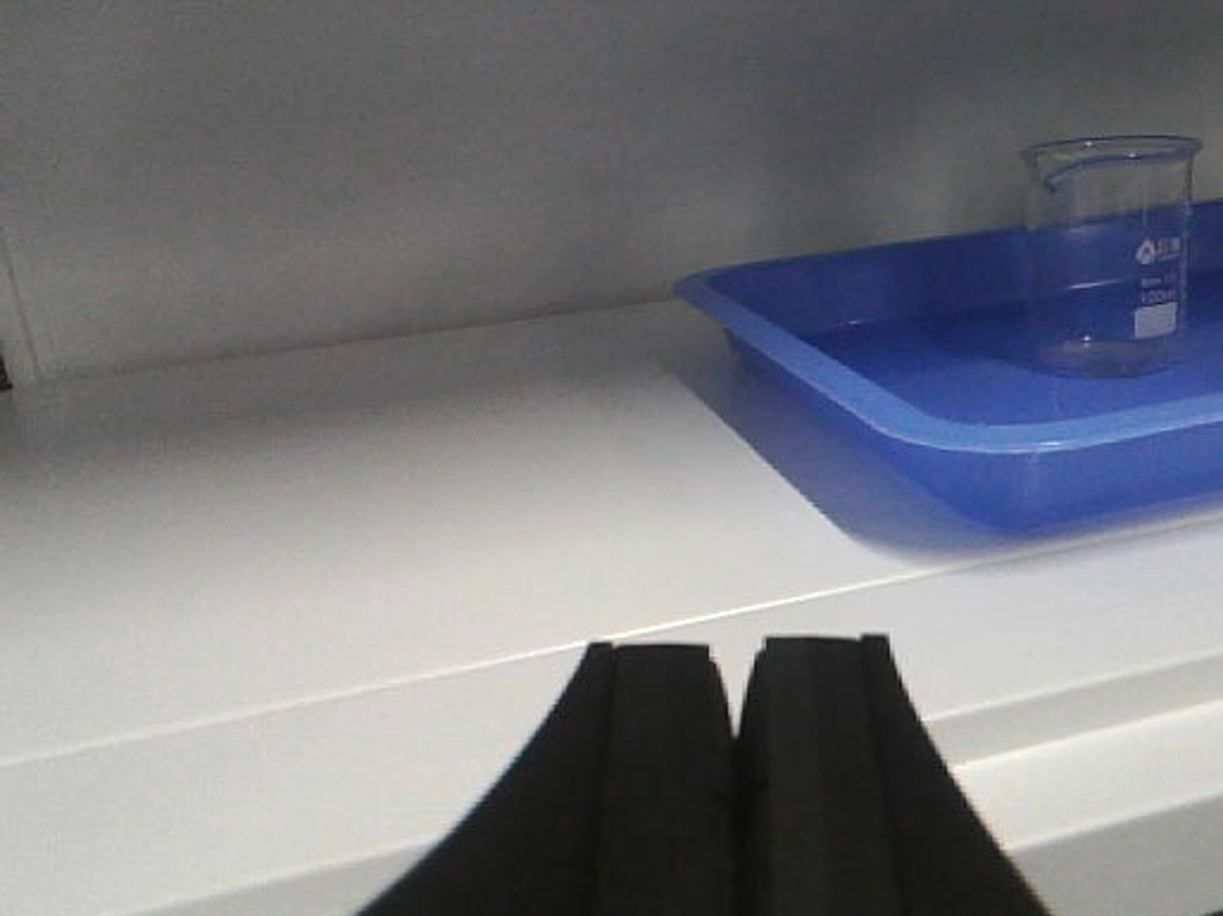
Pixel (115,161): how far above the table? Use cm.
~9.2 cm
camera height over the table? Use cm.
~11.8 cm
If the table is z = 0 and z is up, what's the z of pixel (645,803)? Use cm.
~6.5 cm
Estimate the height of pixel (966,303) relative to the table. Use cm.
~0.0 cm
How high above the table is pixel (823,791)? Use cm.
~6.5 cm
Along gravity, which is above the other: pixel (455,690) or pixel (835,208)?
pixel (835,208)
